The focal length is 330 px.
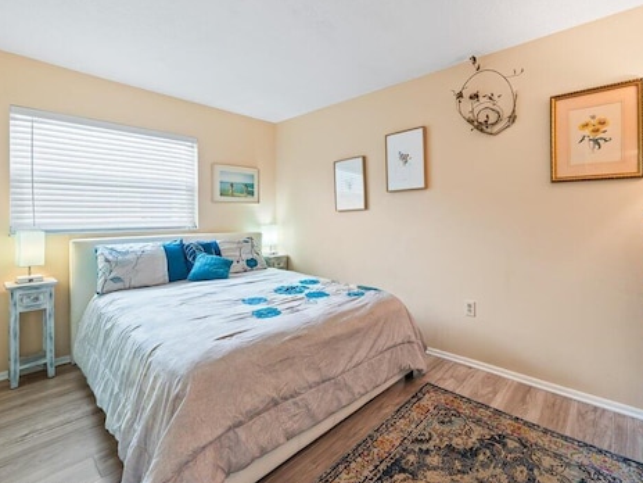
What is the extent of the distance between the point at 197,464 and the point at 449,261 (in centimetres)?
216

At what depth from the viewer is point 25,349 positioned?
9.30 ft

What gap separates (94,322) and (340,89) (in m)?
2.77

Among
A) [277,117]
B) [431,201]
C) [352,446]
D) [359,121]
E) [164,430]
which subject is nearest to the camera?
[164,430]

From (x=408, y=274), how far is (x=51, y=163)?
3178 mm

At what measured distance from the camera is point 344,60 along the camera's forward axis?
8.36 ft

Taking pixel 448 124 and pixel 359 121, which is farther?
pixel 359 121

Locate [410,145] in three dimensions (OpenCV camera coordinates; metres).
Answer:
(0.83, -0.88, 2.85)

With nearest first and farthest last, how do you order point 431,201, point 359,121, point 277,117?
1. point 431,201
2. point 359,121
3. point 277,117

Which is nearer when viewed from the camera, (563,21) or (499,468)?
(499,468)

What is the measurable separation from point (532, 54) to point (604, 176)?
3.26 feet

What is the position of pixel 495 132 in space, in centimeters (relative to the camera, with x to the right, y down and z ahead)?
(134, -84, 233)

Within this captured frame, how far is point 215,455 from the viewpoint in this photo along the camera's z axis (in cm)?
138

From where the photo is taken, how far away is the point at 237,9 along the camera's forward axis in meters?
1.95

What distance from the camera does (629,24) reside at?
68.0 inches

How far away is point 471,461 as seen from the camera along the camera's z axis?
1.60m

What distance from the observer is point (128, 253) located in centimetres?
291

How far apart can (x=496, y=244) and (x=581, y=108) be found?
41.7 inches

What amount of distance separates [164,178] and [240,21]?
1.94m

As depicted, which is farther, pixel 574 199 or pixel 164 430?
pixel 574 199

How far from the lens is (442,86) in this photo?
2.61 metres

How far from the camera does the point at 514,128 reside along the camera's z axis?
224 cm

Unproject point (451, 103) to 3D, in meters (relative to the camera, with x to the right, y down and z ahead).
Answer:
(1.10, -1.16, 2.58)
